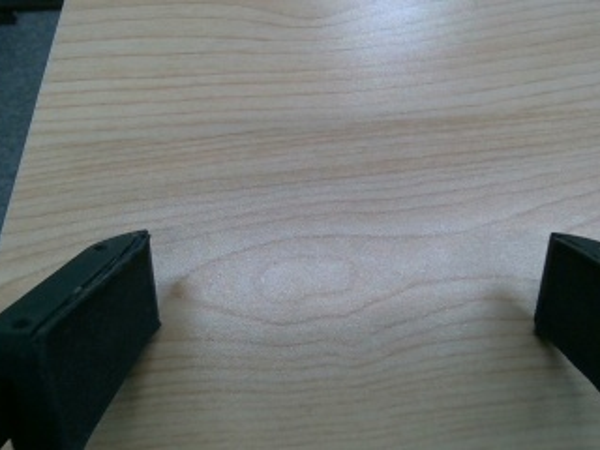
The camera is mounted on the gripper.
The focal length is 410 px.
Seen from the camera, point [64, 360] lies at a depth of 2.3 inches.
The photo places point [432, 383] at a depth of 3.6 inches.
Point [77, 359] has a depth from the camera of 2.4 inches.
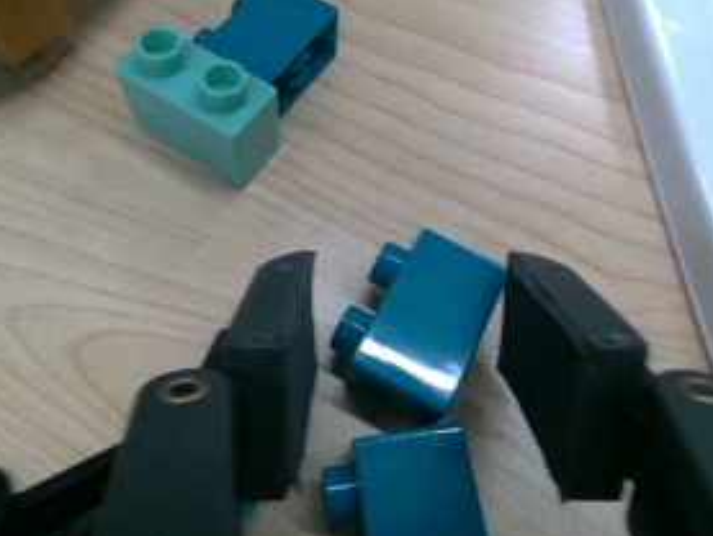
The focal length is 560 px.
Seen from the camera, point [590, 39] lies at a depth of 6.2 inches.
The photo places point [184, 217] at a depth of 4.9 inches.
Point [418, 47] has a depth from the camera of 5.9 inches.
